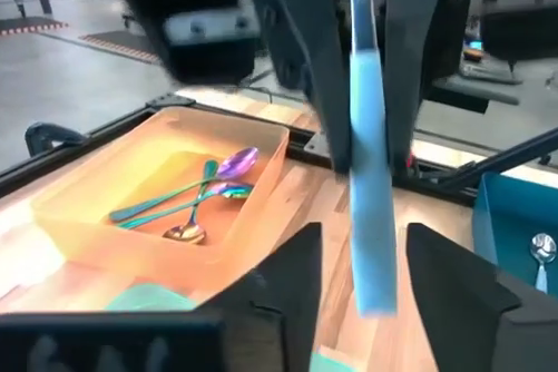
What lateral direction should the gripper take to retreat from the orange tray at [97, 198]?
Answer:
Right.
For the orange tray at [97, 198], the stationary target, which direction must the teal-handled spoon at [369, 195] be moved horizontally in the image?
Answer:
Left.
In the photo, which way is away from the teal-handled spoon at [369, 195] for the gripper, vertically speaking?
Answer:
Down.
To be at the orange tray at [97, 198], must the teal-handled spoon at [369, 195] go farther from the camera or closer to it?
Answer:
Farther.
